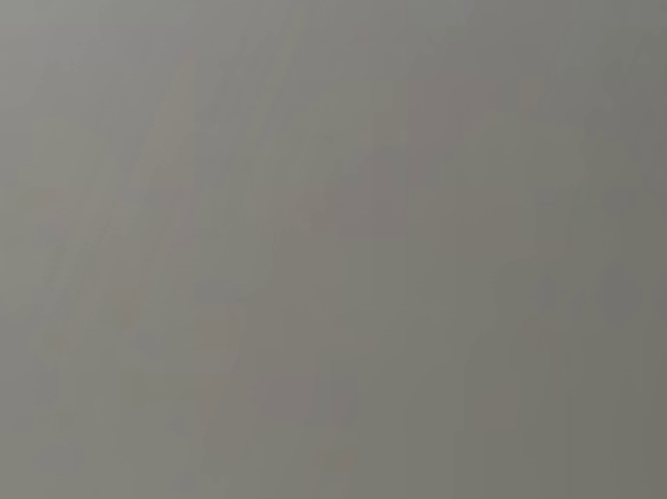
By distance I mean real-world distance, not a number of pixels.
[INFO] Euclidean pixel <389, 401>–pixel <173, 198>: 5 inches
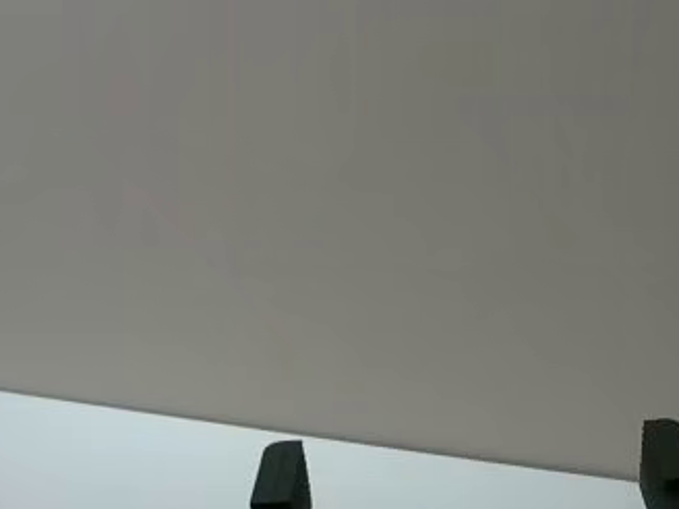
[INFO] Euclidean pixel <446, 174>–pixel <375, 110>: 2 inches
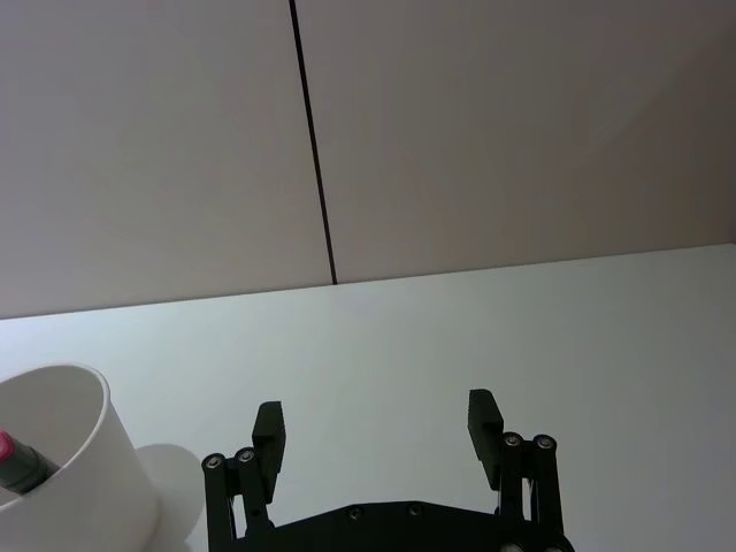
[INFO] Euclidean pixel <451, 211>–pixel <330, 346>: 8 inches
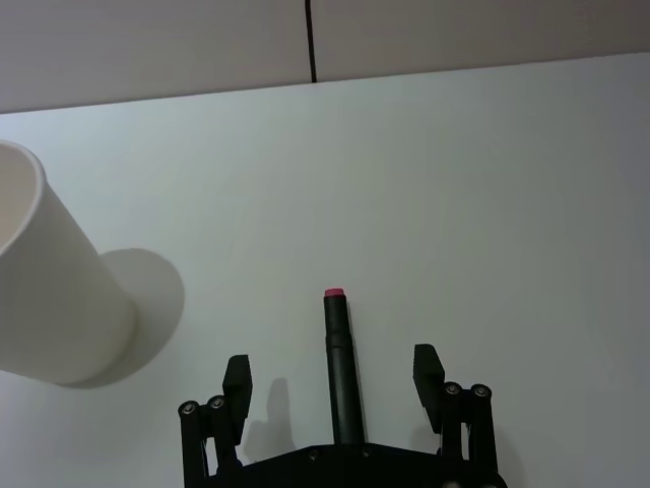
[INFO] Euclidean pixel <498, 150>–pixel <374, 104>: 5 inches
